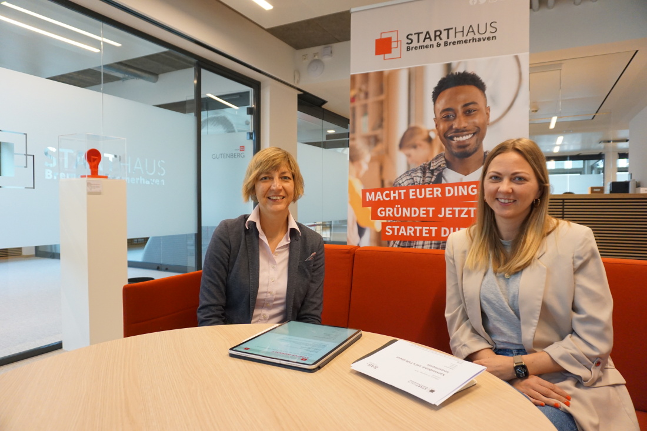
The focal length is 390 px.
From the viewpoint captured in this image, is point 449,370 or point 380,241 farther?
point 380,241

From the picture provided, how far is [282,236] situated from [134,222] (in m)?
2.59

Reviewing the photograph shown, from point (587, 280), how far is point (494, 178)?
0.48 metres

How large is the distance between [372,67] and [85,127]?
254 centimetres

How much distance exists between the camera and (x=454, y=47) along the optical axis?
10.1ft

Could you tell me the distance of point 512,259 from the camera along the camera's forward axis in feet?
4.82

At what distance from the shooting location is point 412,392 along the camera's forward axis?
85cm

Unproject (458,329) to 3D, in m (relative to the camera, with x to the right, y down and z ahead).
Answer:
(0.53, 0.45, 1.53)

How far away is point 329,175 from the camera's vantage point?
24.7 feet

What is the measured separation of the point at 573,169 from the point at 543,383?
13840 mm

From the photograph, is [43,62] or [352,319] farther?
[43,62]

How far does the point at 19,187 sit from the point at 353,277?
258 cm

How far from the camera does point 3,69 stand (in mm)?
2801

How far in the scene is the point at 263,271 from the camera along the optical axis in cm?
171

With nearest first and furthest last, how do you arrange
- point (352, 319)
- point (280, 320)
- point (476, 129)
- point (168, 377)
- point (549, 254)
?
point (168, 377) → point (549, 254) → point (280, 320) → point (352, 319) → point (476, 129)

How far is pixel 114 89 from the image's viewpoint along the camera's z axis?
12.0 feet

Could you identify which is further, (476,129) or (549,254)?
(476,129)

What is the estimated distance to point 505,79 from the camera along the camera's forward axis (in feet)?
9.65

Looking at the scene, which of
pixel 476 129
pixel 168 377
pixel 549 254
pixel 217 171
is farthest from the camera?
pixel 217 171

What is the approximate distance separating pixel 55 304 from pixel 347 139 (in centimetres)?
614

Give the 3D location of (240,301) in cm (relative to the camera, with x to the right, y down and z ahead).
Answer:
(-36, 37, 168)

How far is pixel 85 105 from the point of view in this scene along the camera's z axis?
3.37 meters

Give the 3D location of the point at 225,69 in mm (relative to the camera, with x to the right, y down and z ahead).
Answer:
(-1297, -1939, 5133)
